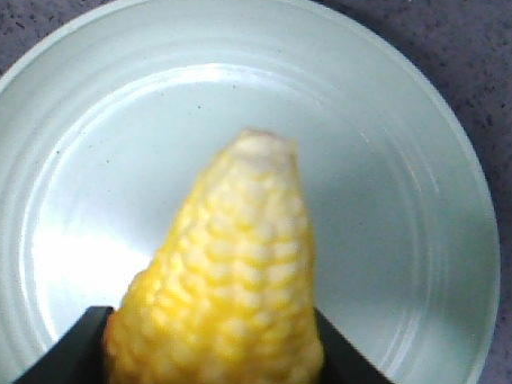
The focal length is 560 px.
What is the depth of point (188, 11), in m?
0.193
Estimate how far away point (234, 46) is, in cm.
19.9
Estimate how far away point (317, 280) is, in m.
0.213
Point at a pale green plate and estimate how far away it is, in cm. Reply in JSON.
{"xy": [78, 158], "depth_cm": 21.4}
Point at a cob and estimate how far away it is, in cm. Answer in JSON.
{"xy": [213, 349], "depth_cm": 8.7}
